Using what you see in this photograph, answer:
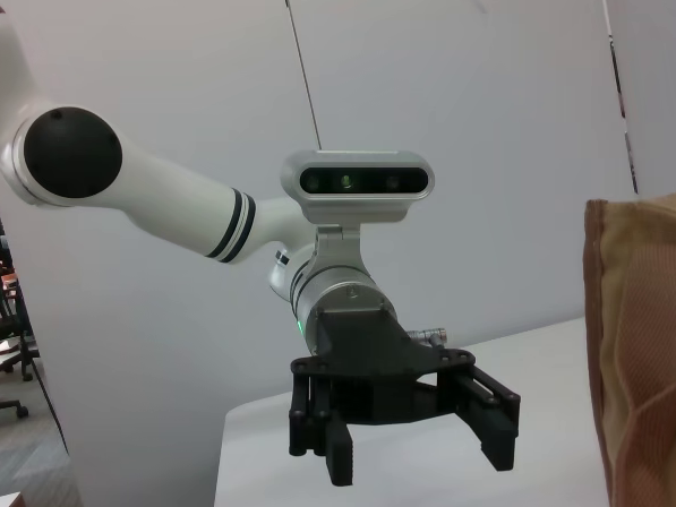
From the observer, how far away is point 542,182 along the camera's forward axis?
0.903m

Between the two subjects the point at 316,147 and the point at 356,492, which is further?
the point at 316,147

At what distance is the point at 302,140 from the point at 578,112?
359 millimetres

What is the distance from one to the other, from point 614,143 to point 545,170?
0.319ft

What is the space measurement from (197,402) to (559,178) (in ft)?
1.813

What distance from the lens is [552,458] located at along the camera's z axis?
55.2cm

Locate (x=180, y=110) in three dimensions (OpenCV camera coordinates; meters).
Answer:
(-0.192, -0.175, 0.843)

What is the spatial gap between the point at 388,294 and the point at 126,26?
1.512 feet

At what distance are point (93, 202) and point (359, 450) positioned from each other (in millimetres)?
331

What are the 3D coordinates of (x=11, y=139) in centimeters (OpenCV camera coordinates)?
(-22.3, -7.8, 47.5)

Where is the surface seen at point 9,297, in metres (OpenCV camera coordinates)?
(-1.548, 0.206, 3.284)

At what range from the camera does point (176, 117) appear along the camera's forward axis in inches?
33.22

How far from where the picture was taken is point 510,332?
92.4 cm

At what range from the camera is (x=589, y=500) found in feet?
1.586

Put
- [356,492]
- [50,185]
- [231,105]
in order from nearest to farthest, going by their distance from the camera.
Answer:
[50,185] → [356,492] → [231,105]

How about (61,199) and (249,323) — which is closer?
(61,199)

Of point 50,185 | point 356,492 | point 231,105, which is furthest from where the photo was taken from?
point 231,105

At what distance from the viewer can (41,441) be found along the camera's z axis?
264.5cm

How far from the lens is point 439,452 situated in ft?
1.994

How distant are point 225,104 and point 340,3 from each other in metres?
0.187

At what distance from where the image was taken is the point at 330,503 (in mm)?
558

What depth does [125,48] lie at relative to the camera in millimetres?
826

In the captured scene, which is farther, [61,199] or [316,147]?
[316,147]
